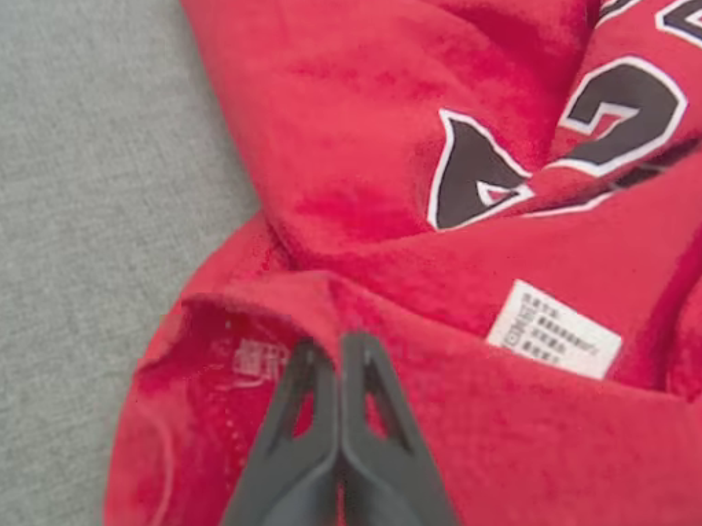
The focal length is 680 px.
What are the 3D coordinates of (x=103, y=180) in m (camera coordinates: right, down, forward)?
(-0.070, -0.023, 0.195)

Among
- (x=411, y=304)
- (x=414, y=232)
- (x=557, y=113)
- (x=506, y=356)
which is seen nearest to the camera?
(x=506, y=356)

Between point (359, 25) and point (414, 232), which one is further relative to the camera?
point (359, 25)

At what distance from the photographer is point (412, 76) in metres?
0.20

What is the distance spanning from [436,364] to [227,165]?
10.9 centimetres

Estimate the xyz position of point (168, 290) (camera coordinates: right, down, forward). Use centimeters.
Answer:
(-4.7, 0.7, 17.4)

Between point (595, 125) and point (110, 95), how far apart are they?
148mm

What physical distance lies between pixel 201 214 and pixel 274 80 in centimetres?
4.2

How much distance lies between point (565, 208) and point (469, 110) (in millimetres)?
49

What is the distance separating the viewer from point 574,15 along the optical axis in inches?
8.77

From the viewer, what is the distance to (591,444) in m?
0.12

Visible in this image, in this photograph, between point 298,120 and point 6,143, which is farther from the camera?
point 6,143

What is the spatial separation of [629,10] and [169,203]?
0.15 meters

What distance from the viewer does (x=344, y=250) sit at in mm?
152

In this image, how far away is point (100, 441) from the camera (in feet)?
0.48

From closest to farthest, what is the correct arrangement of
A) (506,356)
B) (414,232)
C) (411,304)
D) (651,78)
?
1. (506,356)
2. (411,304)
3. (414,232)
4. (651,78)

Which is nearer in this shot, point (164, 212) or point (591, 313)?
point (591, 313)

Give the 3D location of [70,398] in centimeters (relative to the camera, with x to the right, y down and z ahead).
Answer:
(-6.4, 3.1, 15.3)

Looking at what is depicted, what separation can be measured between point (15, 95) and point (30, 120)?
1.4 cm

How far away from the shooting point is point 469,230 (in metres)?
0.15

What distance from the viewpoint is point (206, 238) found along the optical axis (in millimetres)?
185

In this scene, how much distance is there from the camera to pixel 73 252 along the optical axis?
17.8 cm

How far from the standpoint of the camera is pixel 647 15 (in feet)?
0.67
